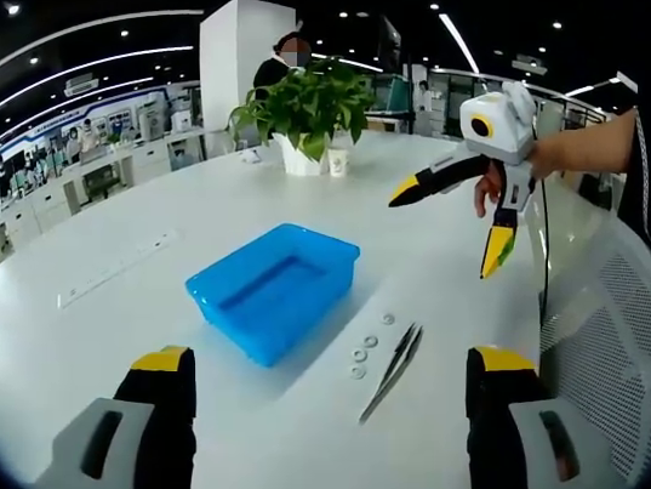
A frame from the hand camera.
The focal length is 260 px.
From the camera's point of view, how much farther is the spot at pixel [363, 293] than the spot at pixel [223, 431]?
roughly 0.149 meters
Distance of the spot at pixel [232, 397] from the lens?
roughly 0.187 meters
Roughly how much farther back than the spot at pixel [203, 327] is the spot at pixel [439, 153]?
roughly 0.804 meters
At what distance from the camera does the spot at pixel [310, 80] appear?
roughly 0.572 meters
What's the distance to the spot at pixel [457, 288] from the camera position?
roughly 0.302 meters
